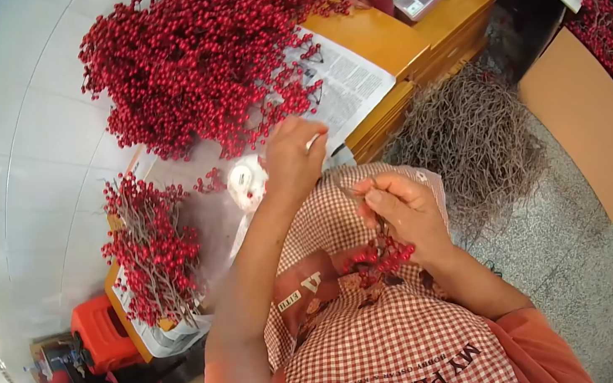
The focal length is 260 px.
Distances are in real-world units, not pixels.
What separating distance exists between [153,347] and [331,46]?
1225 mm

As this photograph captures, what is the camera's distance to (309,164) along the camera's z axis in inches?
12.77

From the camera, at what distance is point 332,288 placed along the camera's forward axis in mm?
462

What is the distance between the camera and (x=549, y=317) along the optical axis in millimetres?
581

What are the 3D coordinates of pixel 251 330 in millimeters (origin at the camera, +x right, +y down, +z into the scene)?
(-75, 179, 297)

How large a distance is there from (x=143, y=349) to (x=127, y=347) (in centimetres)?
10.0

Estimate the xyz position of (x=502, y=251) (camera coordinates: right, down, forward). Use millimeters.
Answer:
(710, 202, 715)

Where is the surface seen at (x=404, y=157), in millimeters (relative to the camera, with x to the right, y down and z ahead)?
(310, -113, 776)

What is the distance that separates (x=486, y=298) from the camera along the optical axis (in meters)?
0.244

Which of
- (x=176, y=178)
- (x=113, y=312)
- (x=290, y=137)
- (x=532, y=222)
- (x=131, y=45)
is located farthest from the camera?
(x=113, y=312)

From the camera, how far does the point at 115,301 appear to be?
0.928m

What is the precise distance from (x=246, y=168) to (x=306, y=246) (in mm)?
198

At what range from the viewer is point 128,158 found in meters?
0.804

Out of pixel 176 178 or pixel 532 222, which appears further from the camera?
pixel 532 222

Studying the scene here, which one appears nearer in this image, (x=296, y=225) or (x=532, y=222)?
(x=296, y=225)

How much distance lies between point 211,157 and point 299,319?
16.20 inches

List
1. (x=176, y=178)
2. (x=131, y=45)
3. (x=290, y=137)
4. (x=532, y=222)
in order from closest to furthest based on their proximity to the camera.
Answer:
(x=290, y=137), (x=131, y=45), (x=176, y=178), (x=532, y=222)

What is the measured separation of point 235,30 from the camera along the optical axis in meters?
0.477

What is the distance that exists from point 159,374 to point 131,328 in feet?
2.407

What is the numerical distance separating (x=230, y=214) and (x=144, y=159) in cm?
40.3

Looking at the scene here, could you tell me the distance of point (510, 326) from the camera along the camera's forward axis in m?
0.193

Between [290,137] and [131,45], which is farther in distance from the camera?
[131,45]

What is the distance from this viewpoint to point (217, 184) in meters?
0.534
